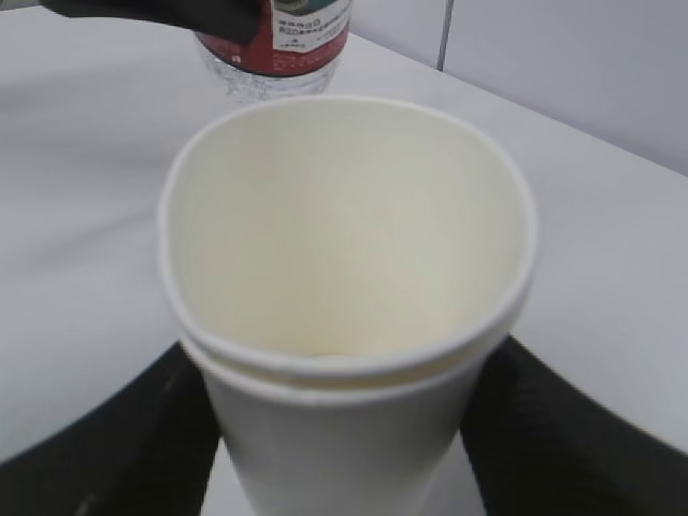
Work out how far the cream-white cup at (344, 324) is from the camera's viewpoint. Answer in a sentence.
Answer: Its depth is about 149 mm.
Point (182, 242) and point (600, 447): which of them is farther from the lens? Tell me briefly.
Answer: Point (182, 242), I'd say.
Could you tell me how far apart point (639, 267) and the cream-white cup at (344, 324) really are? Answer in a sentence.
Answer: My estimate is 195 mm.
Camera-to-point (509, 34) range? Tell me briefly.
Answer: About 440 mm.
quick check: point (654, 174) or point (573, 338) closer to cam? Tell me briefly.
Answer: Should be point (573, 338).
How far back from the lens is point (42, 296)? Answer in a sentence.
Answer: The camera is 250 mm from point (42, 296).
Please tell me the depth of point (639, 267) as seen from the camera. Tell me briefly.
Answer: Somewhere near 273 mm.
